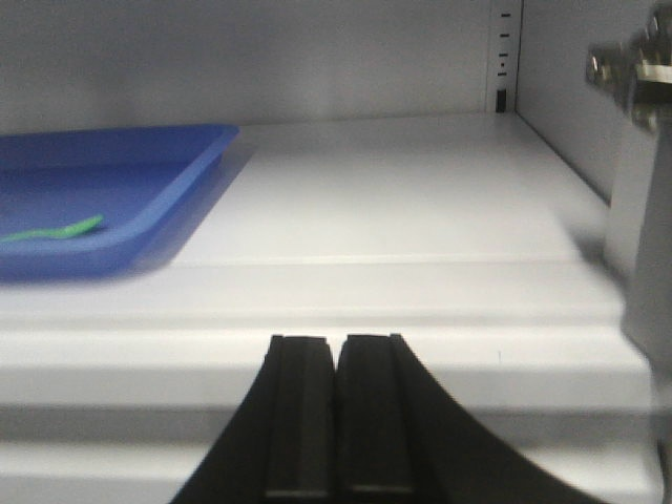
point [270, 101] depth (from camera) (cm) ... 61.3
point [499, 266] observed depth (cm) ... 26.0
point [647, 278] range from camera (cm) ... 19.8
